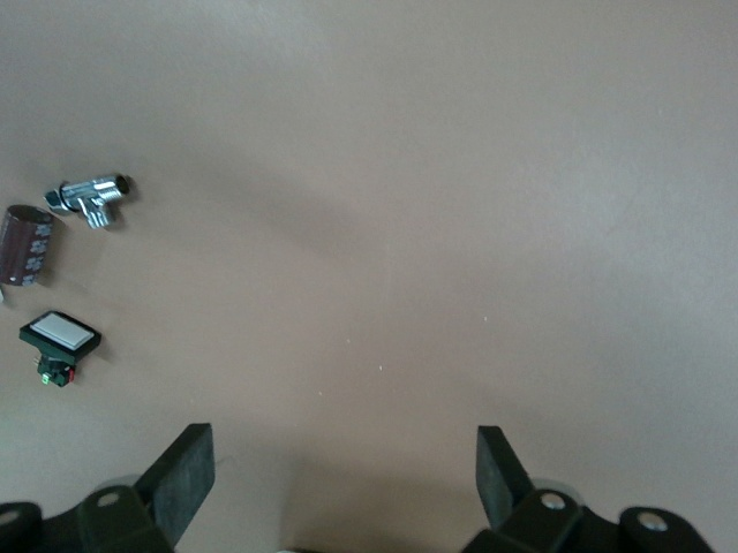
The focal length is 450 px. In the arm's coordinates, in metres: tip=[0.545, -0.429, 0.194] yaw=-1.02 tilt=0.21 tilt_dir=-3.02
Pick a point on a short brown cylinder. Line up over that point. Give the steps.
Short brown cylinder: at (27, 225)
Spot straight below the gripper: (380, 290)
Gap right in the image ~ -0.271 m
Gap up in the image ~ 0.060 m
Image right, in the arm's axes = (cos(yaw), sin(yaw)) = (cos(-1.02), sin(-1.02)) = (0.523, -0.852)
Image up, in the arm's axes = (-sin(yaw), cos(yaw)) = (0.852, 0.523)
Move = gap right * image right + gap up * image up = -0.271 * (0.523, -0.852) + 0.060 * (0.852, 0.523) = (-0.091, 0.262) m
Goal = tip + move = (0.545, -0.429) + (-0.091, 0.262) = (0.454, -0.167) m
Length of the move = sqrt((-0.091)**2 + 0.262**2) = 0.277 m
Lined up before moving (within 0.02 m)? 0.277 >= 0.02, so no
